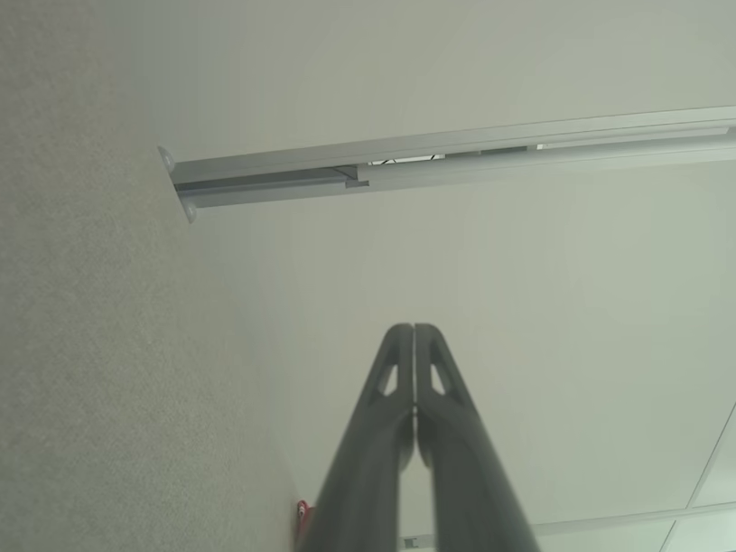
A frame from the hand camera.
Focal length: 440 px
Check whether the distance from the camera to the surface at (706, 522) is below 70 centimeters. No
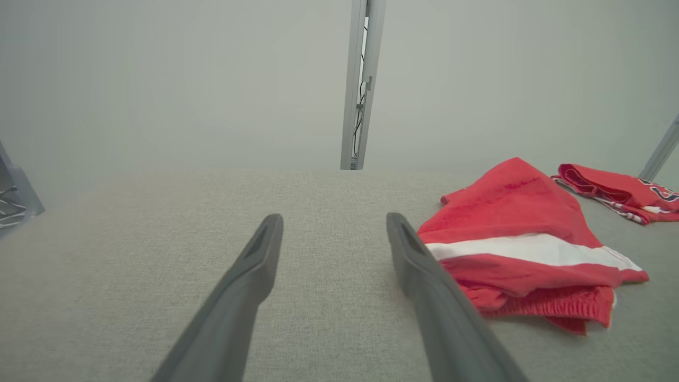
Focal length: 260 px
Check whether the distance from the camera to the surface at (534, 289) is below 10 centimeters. No
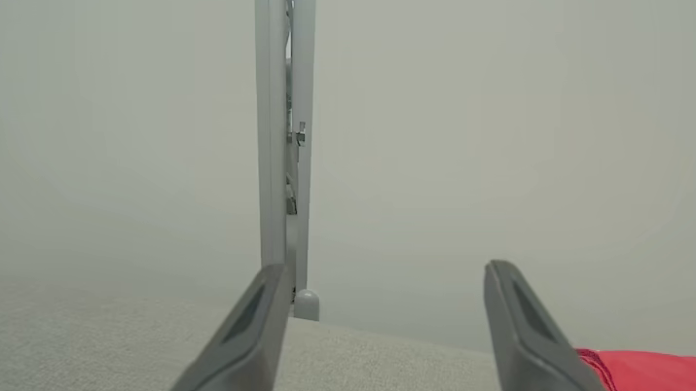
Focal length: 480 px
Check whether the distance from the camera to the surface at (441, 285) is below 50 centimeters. No
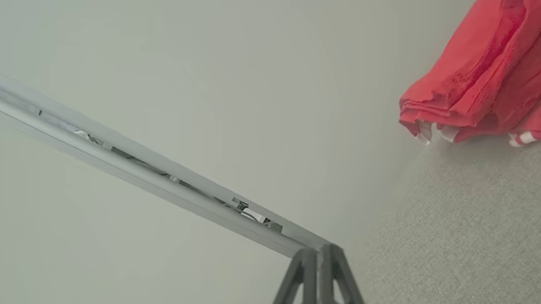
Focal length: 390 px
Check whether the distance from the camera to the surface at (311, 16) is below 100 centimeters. Yes
